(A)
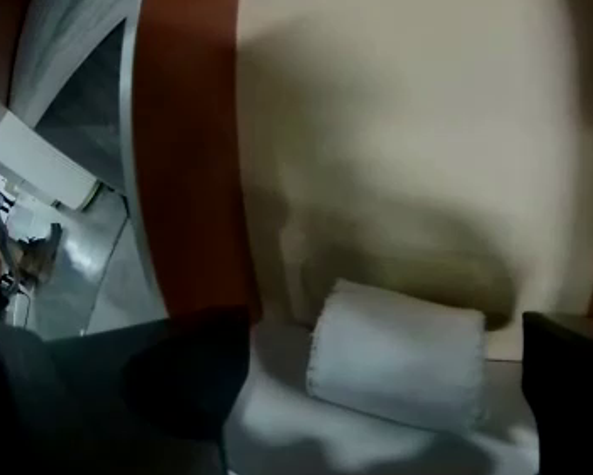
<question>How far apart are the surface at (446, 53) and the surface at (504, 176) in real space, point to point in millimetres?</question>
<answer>54 mm</answer>
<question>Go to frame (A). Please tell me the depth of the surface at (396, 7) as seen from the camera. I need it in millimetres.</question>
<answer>71 mm</answer>
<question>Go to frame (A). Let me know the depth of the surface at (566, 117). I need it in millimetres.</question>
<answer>49 mm</answer>
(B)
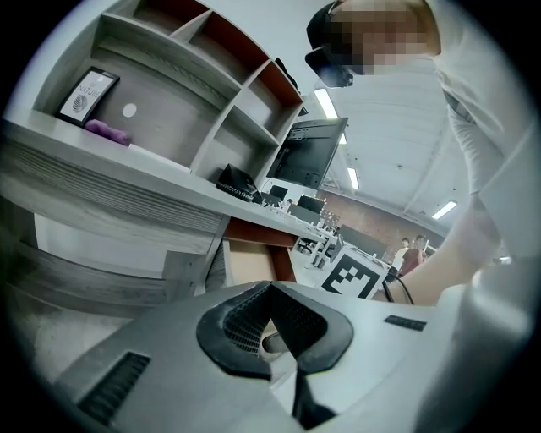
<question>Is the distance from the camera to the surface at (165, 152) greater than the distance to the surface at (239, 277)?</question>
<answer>yep</answer>
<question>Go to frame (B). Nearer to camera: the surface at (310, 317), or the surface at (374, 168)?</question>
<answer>the surface at (310, 317)</answer>
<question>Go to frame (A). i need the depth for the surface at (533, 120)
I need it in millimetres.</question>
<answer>57 mm</answer>
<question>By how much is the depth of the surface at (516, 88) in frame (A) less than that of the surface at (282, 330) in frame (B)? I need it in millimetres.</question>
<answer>25 mm</answer>
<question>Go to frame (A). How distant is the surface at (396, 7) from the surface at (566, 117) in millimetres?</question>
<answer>83 mm</answer>
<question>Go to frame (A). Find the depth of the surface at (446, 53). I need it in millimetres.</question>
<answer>67 mm</answer>
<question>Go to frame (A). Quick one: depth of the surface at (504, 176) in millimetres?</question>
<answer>70 mm</answer>
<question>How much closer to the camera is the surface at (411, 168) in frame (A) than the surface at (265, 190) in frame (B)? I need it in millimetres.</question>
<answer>3868 mm</answer>
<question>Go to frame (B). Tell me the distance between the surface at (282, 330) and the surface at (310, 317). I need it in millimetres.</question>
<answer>40 mm</answer>
